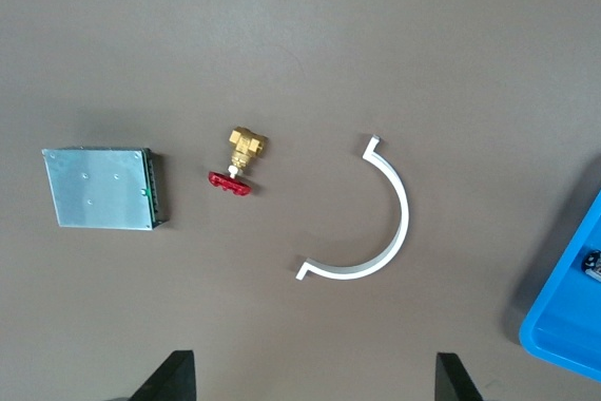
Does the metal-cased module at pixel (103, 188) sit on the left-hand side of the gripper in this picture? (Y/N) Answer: Y
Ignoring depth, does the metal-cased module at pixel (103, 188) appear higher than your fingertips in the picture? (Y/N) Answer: Y.
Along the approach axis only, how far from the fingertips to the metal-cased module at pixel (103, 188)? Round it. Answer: Still 34 cm.
